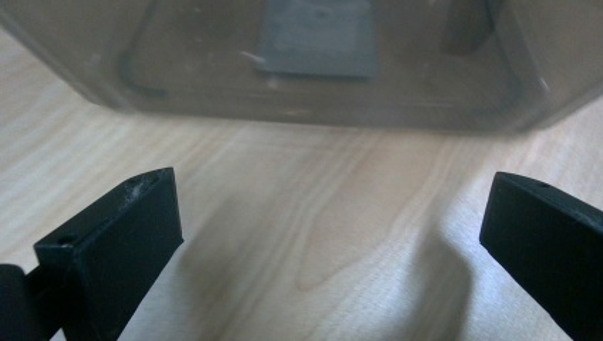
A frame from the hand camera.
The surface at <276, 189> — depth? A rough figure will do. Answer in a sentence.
The surface at <276, 189> lies at roughly 111 millimeters from the camera.
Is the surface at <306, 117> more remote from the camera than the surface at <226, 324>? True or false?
true
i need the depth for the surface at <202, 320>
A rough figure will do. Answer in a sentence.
From the lens, the surface at <202, 320> is about 92 millimeters away.
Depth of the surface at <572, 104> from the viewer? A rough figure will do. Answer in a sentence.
The distance from the camera to the surface at <572, 104> comes out to 132 millimeters.
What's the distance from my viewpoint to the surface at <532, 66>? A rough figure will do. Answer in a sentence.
The depth at the surface at <532, 66> is 141 millimeters.
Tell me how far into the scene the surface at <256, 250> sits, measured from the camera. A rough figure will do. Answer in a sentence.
The camera sees the surface at <256, 250> at a depth of 102 millimeters.
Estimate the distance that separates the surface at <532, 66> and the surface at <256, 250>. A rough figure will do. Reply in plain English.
Straight-line distance, the surface at <532, 66> to the surface at <256, 250>: 148 millimeters.
